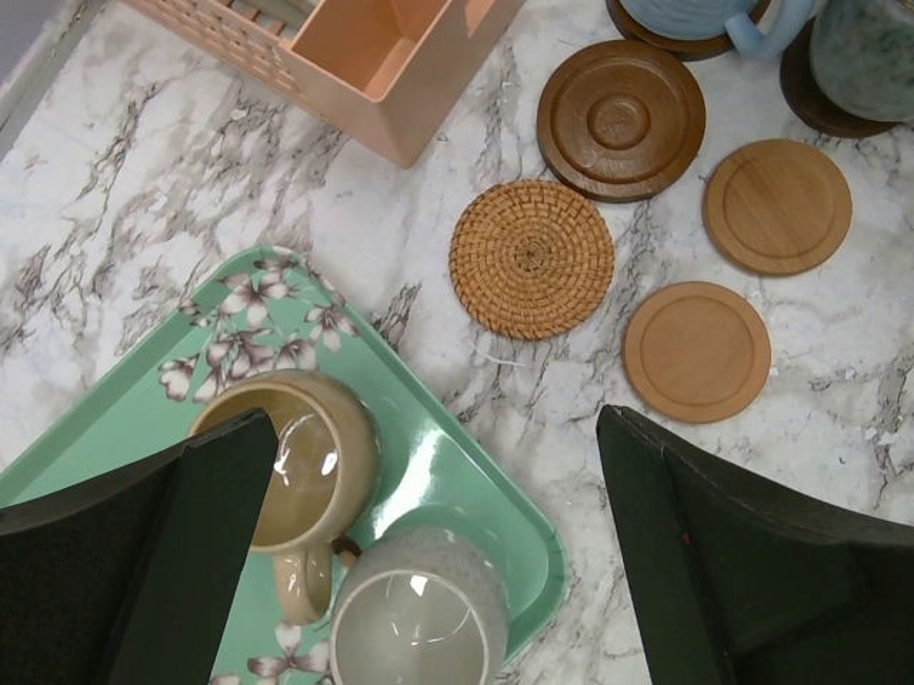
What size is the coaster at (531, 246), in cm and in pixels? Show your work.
True size ≈ 10.6 cm
Opposite edges: (450, 260), (613, 260)
Size in the image = 613 − 450 = 163 px
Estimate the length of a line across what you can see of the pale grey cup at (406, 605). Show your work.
True size ≈ 8.8 cm
Opposite edges: (334, 605), (506, 605)
Size in the image = 506 − 334 = 172 px
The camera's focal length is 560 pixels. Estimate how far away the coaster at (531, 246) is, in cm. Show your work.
Distance from the camera = focal length × true size / size in the image = 560 × 10.6 / 163 = 36.4 cm
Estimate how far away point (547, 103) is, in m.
0.370
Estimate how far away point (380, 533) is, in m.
0.357
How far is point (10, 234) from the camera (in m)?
0.410
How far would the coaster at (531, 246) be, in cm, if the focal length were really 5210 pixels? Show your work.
Distance from the camera = focal length × true size / size in the image = 5210 × 10.6 / 163 = 338.8 cm
